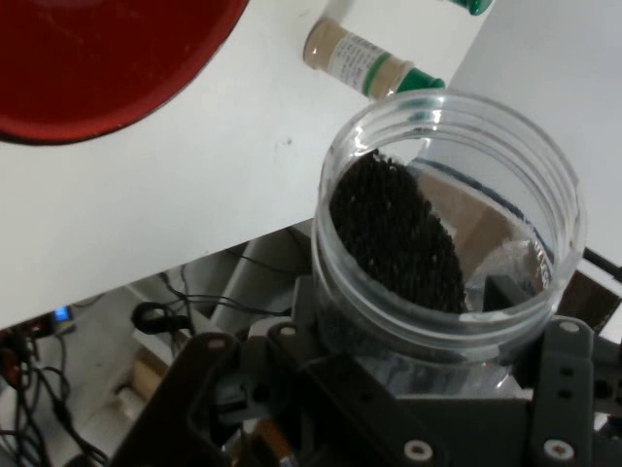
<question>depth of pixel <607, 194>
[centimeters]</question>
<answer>Approximately 92.7 cm</answer>
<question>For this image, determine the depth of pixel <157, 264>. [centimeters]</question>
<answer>Approximately 42.6 cm</answer>
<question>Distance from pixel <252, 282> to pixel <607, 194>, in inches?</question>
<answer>Approximately 31.4 in</answer>
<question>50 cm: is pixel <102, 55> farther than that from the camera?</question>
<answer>No</answer>
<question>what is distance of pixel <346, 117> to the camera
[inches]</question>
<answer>Approximately 22.5 in</answer>
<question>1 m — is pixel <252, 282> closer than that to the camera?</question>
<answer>No</answer>
